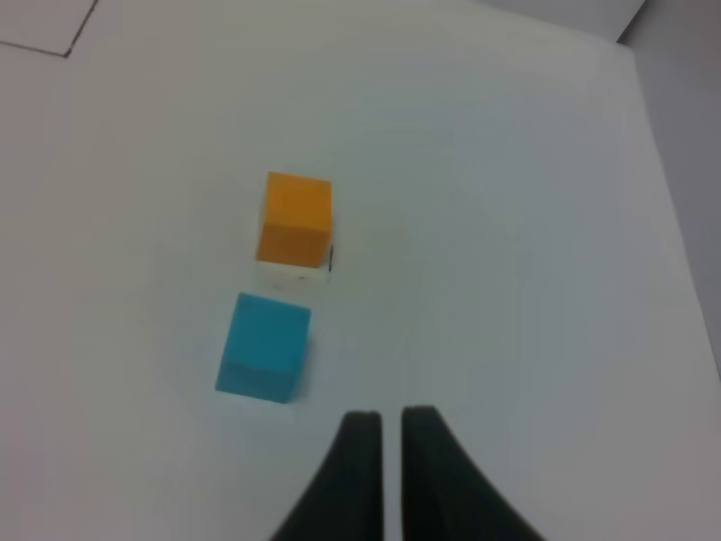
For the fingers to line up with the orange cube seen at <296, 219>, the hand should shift 3.3 centimetres to the left.
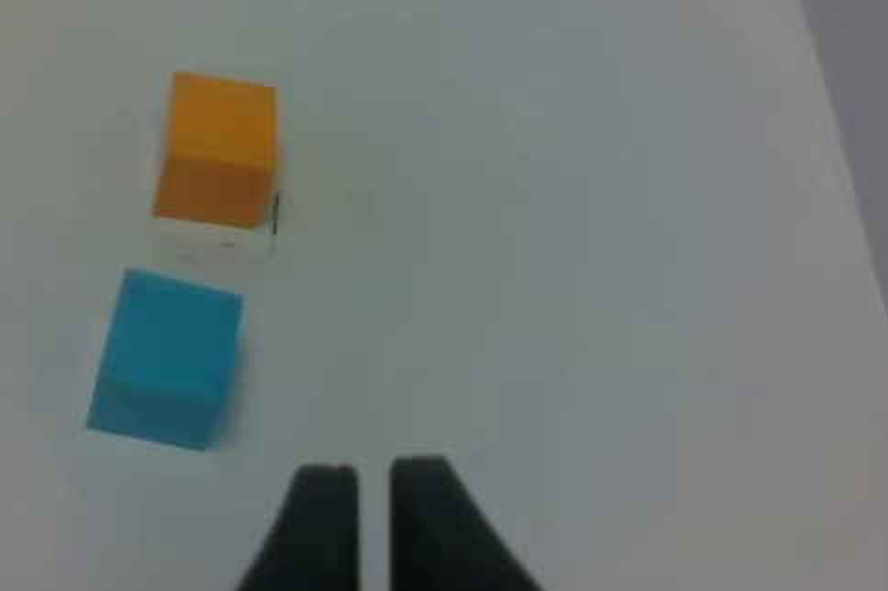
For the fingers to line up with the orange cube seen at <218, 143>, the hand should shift 3.3 centimetres to the left.
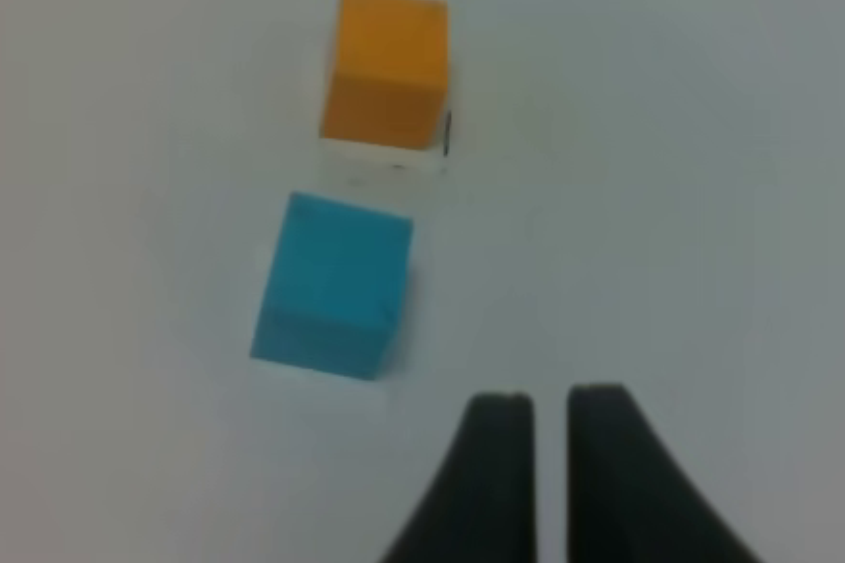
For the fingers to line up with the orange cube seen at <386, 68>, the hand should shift 3.4 centimetres to the left.
